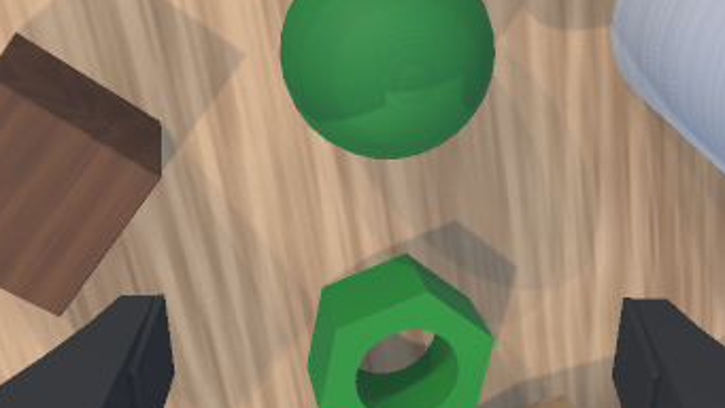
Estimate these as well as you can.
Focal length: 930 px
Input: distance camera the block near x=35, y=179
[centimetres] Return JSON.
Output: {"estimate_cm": 16.8}
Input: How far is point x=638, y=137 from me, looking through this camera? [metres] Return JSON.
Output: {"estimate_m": 0.229}
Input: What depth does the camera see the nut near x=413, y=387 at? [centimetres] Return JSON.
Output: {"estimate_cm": 23.4}
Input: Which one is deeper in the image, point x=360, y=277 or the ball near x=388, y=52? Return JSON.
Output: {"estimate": "point x=360, y=277"}
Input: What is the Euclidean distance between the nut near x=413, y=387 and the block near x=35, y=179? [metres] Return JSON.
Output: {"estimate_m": 0.109}
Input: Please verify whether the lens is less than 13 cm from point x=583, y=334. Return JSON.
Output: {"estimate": false}
